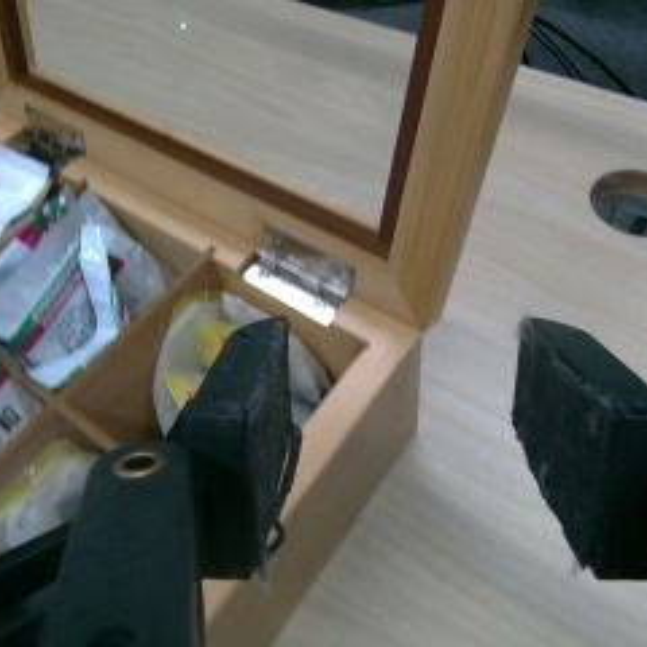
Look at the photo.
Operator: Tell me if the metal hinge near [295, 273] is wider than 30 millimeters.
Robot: no
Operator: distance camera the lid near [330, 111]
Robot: Close to 36.6 centimeters.
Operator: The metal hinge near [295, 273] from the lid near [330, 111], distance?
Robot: approx 20.5 centimeters
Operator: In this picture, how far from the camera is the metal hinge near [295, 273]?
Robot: Looks like 19.7 centimeters.
